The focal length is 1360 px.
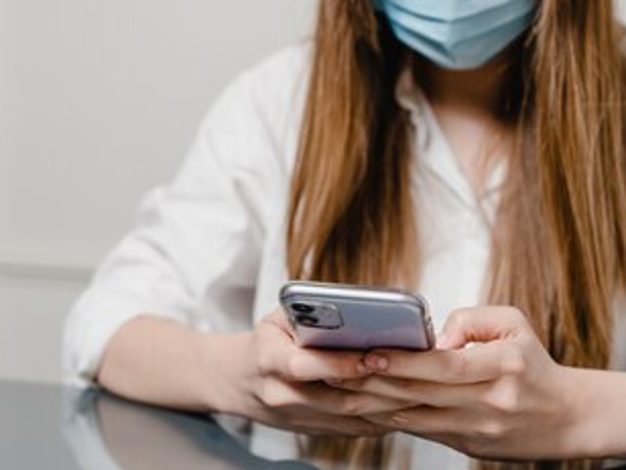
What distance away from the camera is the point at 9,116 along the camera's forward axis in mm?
2212

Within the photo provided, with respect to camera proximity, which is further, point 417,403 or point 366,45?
point 366,45

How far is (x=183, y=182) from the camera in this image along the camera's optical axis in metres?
1.54

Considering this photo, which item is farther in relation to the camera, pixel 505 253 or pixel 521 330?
pixel 505 253

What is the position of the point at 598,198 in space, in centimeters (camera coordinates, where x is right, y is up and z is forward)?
(28, 4, 131)

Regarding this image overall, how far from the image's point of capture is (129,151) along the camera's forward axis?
2132 millimetres

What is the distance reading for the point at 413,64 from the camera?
1.49 m

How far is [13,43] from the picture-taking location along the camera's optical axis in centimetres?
220

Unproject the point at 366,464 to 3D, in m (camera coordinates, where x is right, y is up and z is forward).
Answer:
(0.04, -0.17, 0.99)

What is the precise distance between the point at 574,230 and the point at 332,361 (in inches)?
16.8

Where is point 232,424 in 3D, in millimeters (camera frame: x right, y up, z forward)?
(-70, -165, 1177)

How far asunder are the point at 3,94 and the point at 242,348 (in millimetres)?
1215

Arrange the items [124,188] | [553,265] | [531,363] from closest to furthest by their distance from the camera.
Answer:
[531,363]
[553,265]
[124,188]

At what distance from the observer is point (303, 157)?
1.41 metres

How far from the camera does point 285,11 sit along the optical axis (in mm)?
2010

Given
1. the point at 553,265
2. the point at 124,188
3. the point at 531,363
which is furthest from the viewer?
the point at 124,188

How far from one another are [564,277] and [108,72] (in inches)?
41.5

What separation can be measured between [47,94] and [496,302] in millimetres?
1071

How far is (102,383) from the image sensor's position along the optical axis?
130cm

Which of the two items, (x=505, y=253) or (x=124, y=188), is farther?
(x=124, y=188)

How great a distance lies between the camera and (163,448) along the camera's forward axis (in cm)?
105

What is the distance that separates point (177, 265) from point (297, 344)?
0.51 meters

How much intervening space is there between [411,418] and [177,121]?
1.18 metres
